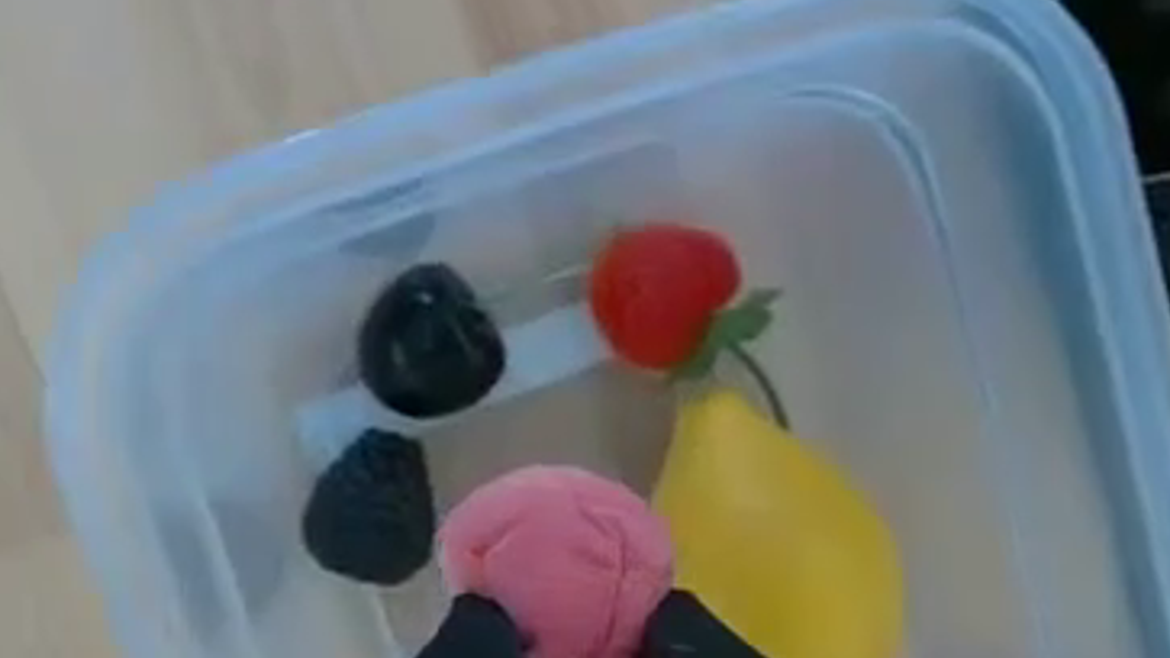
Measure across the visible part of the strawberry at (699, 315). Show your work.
Actual size ≈ 2.5 cm
Edges: (677, 375), (727, 245)
Size in pixels = √((727 - 677)² + (375 - 245)²) = 139 px
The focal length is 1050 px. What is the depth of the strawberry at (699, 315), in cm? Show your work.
Depth = focal length × actual size / size in pixels = 1050 × 2.5 / 139 = 18.9 cm
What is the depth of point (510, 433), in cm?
19.6
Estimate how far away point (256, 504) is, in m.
0.199
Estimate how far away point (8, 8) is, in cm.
19.2
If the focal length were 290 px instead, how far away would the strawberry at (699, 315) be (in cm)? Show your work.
Depth = focal length × actual size / size in pixels = 290 × 2.5 / 139 = 5.2 cm
